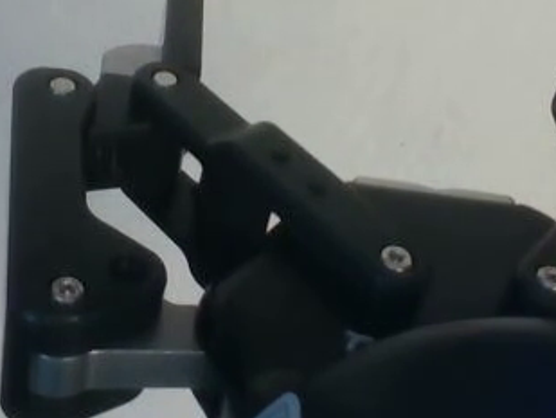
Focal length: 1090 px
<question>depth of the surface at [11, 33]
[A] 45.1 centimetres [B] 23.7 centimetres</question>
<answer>[A]</answer>
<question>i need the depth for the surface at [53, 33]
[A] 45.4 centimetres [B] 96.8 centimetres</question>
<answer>[A]</answer>
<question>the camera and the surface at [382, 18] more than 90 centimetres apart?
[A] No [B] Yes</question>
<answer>[A]</answer>
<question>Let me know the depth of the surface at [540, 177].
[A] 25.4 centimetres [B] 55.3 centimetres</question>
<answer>[B]</answer>
